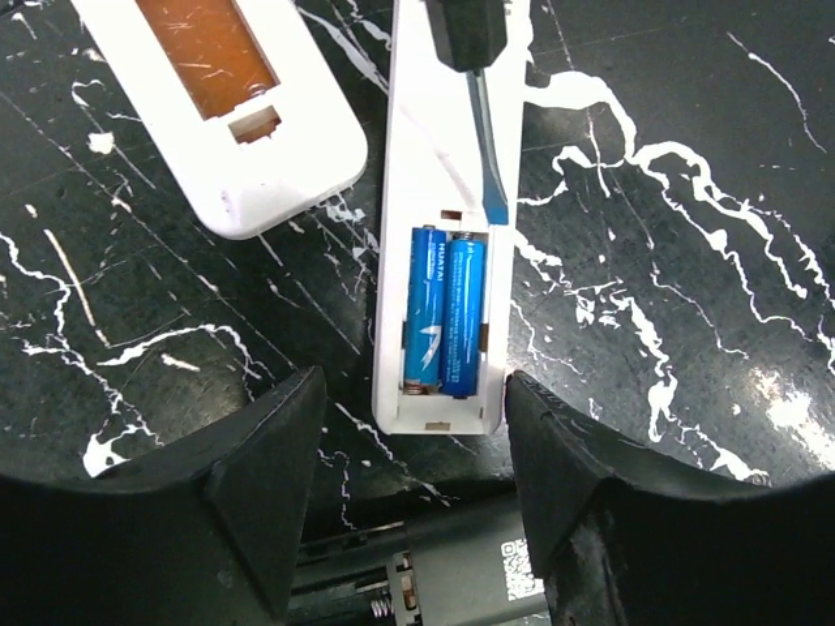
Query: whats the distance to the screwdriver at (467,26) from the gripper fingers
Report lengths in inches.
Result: Approximately 3.7 in.
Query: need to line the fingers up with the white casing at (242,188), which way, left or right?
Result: That's left.
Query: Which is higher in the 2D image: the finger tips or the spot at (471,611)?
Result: In the 2D image, the finger tips appear higher than the spot at (471,611).
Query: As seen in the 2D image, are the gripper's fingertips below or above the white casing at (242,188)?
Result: The gripper's fingertips appear below the white casing at (242,188) in the 2D image.
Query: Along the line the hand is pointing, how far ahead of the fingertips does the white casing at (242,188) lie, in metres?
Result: It's 0.025 m.
